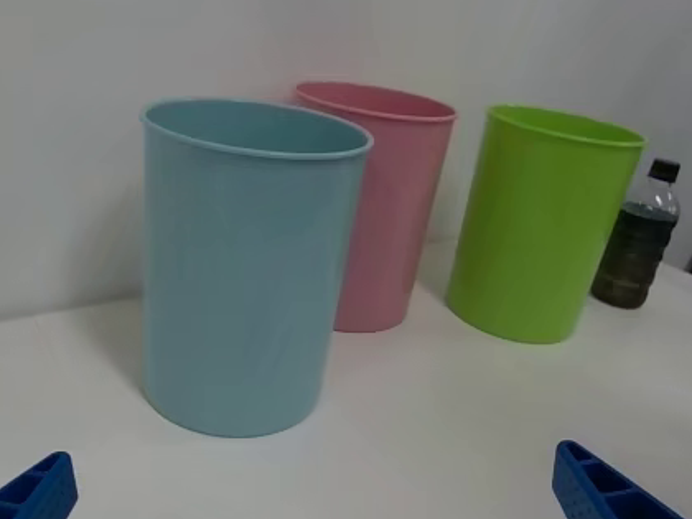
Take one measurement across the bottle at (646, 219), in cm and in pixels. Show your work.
Physical size ≈ 19.1 cm
Opposite edges: (613, 304), (670, 161)
Apparent size = √((670 − 613)² + (304 − 161)²) = 154 px
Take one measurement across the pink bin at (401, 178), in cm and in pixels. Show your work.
Physical size ≈ 21.4 cm
Opposite edges: (372, 86), (408, 299)
Apparent size = √((408 − 372)² + (299 − 86)²) = 216 px
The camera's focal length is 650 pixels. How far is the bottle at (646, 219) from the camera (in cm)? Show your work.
Distance = focal length × physical size ÷ apparent size = 650 × 19.1 ÷ 154 = 80.6 cm
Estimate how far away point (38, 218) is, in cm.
52.7
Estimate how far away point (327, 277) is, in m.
0.431
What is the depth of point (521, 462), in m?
0.489
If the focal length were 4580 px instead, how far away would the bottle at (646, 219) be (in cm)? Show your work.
Distance = focal length × physical size ÷ apparent size = 4580 × 19.1 ÷ 154 = 568.0 cm
